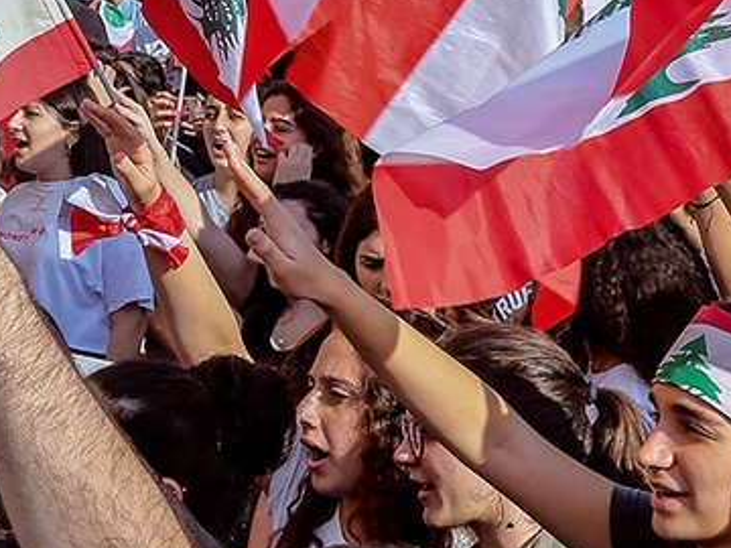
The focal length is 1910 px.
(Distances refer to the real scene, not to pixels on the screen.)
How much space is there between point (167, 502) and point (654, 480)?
29.9 inches

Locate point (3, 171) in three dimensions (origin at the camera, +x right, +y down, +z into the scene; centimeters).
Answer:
(-143, -40, 763)

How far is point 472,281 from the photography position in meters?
3.14

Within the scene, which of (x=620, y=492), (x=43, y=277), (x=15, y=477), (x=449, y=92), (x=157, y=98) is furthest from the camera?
(x=157, y=98)

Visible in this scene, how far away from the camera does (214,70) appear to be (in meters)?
5.22

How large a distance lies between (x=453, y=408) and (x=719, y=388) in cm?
50

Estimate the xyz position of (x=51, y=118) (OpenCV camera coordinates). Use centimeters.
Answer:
(-103, -51, 633)

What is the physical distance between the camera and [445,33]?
437cm

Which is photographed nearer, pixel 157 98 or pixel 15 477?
pixel 15 477

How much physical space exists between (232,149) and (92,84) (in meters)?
3.50

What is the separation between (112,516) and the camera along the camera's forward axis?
2550 millimetres

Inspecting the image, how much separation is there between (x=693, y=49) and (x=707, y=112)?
13cm

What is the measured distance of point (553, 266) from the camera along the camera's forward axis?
10.4 ft

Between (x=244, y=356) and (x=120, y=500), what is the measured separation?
2226 millimetres

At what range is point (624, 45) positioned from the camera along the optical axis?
3335mm

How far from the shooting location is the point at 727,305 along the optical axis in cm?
307

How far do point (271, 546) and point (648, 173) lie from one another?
150 centimetres

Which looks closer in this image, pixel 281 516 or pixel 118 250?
pixel 281 516

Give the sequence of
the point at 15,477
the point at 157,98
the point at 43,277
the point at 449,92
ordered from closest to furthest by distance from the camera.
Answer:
the point at 15,477, the point at 449,92, the point at 43,277, the point at 157,98

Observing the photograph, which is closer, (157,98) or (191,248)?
(191,248)

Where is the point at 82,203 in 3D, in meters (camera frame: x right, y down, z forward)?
(-0.89, -0.22, 6.03)

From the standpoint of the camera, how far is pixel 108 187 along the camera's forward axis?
20.1 feet

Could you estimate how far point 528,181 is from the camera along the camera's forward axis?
10.5 ft
